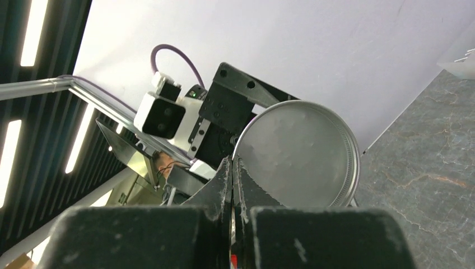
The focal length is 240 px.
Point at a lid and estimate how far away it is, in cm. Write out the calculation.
Position in the image: (296, 148)
Endpoints: (259, 114), (351, 198)
Size in the image = sqrt((351 - 259)**2 + (198 - 114)**2) = 125 px
True size ~ 8.4 cm
Distance from the camera = focal length * true size / size in the image = 240 * 8.4 / 125 = 16.1 cm
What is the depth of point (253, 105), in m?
0.253
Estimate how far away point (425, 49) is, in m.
0.608
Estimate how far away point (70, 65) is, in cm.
247.9
